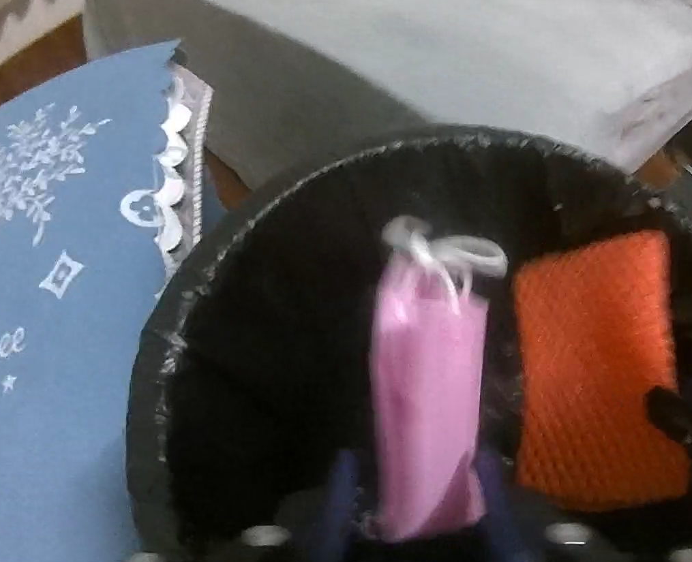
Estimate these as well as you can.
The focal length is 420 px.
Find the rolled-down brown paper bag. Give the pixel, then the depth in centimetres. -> I can't see the rolled-down brown paper bag here.
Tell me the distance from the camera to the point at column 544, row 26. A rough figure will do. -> The camera is 47 centimeters from the point at column 544, row 26.
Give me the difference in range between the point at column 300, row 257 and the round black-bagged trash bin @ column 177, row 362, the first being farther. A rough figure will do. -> It's 6 centimeters farther away.
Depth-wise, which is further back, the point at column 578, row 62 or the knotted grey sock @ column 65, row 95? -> I don't see the knotted grey sock anywhere in the frame.
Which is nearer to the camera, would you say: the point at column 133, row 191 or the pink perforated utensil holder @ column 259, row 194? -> This photo doesn't show any pink perforated utensil holder.
